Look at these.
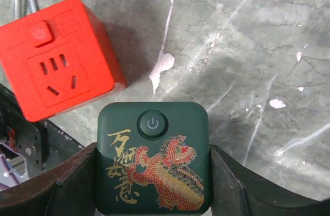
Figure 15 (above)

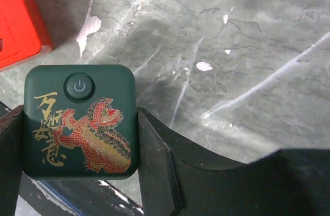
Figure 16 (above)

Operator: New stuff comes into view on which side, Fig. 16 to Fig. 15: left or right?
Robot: left
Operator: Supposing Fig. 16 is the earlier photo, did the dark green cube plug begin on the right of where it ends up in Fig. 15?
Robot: no
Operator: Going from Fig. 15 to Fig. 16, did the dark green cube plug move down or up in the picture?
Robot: up
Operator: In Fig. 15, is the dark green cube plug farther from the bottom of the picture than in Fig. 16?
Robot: no
